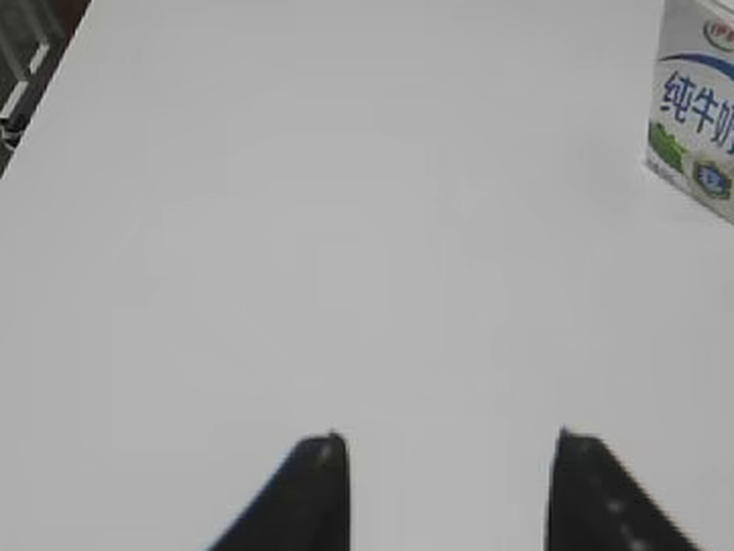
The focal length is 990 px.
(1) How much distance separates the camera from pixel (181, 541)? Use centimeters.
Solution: 39.0 centimeters.
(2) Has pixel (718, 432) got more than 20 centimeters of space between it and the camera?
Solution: Yes.
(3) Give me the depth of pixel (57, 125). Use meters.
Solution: 0.567 meters.
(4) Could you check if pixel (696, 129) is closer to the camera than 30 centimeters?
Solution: No.
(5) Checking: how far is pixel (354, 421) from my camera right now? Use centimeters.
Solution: 41.9 centimeters.
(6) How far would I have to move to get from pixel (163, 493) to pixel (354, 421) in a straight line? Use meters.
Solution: 0.080 meters.
